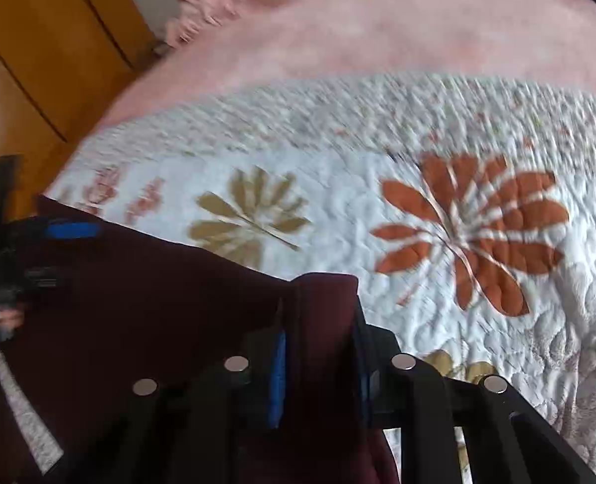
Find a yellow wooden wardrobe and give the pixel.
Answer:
[30,13]

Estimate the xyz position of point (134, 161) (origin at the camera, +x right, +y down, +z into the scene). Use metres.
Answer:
(-0.291, -0.139, 0.472)

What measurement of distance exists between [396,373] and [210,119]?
462 mm

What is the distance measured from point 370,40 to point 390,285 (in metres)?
0.447

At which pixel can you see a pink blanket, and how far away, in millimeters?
[393,33], 433 millimeters

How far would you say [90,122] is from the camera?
1562 mm

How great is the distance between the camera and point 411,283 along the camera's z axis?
0.198 m

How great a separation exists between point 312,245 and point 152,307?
0.438ft

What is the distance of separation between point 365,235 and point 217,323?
0.420 ft

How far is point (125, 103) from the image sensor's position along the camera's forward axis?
0.799 metres

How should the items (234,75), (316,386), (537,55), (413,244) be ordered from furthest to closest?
(234,75) > (537,55) > (413,244) > (316,386)

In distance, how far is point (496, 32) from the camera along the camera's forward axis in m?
0.344

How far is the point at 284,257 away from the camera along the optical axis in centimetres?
25.0

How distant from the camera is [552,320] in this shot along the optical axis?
140 mm

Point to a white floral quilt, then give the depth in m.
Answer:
(467, 236), 0.197 m

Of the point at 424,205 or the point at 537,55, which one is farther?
the point at 537,55

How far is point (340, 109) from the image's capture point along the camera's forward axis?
13.22 inches

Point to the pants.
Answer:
(323, 311)

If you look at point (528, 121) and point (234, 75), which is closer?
point (528, 121)

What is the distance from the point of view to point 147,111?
615mm

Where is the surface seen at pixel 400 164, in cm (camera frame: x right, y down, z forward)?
(9.2, -7.0, 25.7)
